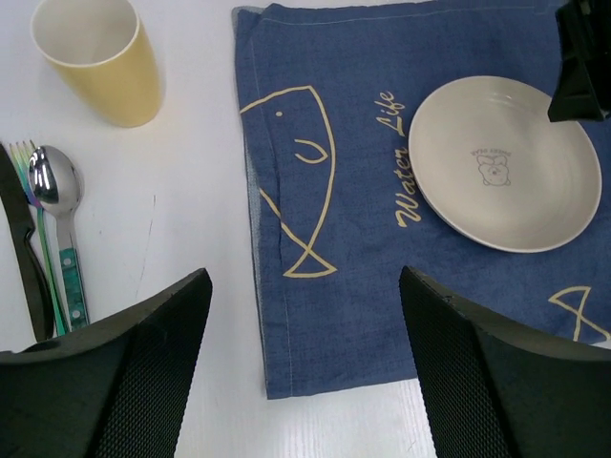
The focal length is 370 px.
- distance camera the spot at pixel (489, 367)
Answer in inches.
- From the lens, the spot at pixel (489, 367) is about 3.1 inches away.
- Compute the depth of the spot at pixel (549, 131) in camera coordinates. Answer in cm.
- Relative to the camera, the spot at pixel (549, 131) sits at a depth of 40.1 centimeters.
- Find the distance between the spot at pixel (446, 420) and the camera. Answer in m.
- The z-distance from the camera to the spot at pixel (446, 420) is 0.103 meters.
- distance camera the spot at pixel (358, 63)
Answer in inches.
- The spot at pixel (358, 63) is at a depth of 16.4 inches.
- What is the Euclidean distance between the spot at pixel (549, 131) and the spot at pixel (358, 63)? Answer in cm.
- The spot at pixel (549, 131) and the spot at pixel (358, 63) sit about 22.1 centimeters from each other.
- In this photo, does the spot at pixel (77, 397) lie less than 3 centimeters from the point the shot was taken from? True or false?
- false
